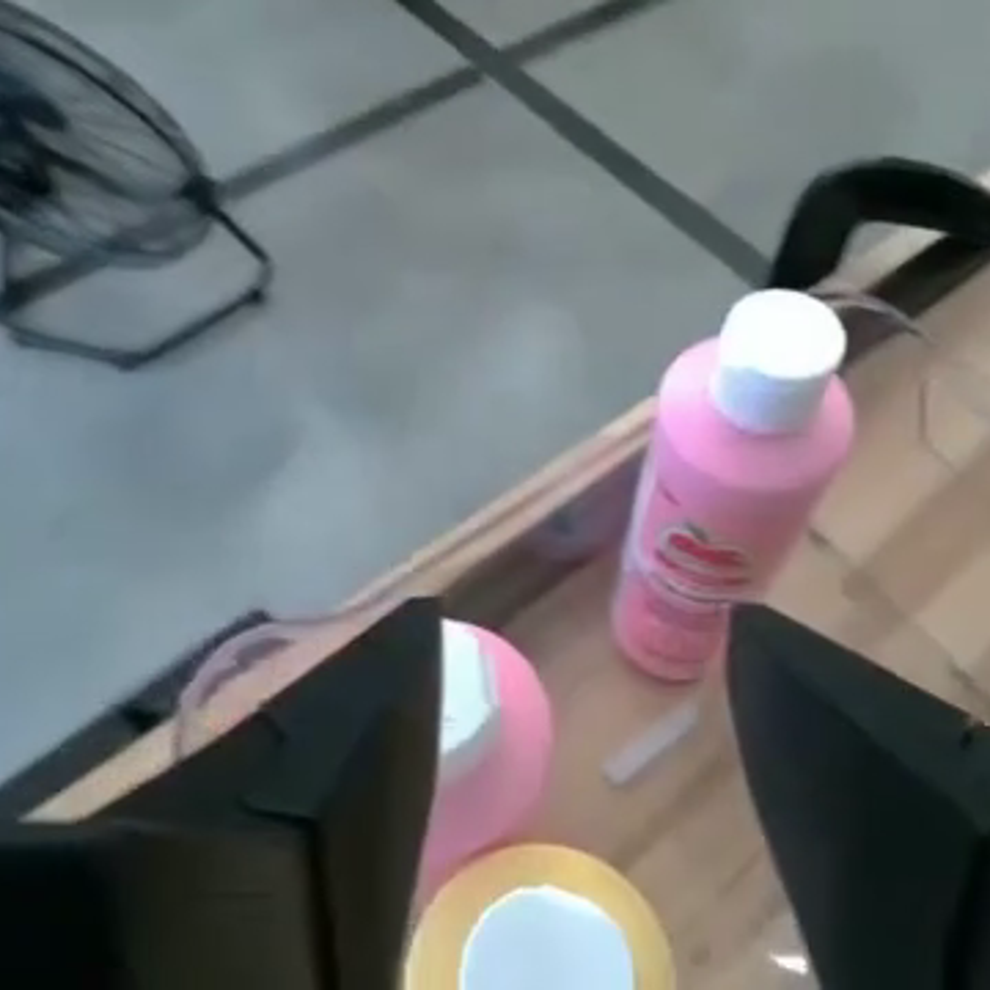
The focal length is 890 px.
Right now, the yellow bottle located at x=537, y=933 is 5.6 centimeters from the gripper tips.
